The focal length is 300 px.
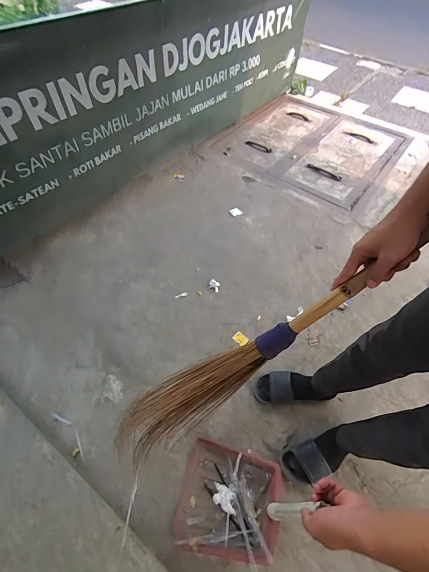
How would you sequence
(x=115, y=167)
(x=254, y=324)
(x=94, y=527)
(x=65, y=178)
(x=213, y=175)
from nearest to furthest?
(x=94, y=527)
(x=254, y=324)
(x=65, y=178)
(x=115, y=167)
(x=213, y=175)

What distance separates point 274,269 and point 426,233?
0.942m

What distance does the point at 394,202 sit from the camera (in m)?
1.652

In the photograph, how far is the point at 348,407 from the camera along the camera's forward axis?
3.443 ft

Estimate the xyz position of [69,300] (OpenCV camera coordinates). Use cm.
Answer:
(-59.3, 5.8, 123.4)

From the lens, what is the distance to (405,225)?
1.369 ft

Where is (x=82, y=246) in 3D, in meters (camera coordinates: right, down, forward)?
(-0.596, -0.178, 1.362)

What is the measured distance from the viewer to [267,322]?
1.203 m

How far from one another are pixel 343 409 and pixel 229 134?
5.946 feet

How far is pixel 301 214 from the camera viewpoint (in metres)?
1.595

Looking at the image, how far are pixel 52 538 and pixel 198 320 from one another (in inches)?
29.65

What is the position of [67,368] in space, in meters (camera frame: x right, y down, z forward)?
(-0.528, 0.298, 1.083)

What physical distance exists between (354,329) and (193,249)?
30.36 inches

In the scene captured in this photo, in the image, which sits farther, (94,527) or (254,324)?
(254,324)

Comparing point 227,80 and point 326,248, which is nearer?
point 326,248

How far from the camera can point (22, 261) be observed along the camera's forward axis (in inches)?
51.66

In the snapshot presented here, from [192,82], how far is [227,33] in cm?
34.4

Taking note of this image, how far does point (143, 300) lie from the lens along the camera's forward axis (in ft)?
4.086

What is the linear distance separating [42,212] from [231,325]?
974mm

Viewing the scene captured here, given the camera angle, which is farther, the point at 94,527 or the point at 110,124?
the point at 110,124

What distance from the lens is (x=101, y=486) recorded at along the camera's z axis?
0.906 meters

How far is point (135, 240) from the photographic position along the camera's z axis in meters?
1.421

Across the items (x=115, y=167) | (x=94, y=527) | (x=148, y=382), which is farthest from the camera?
(x=115, y=167)
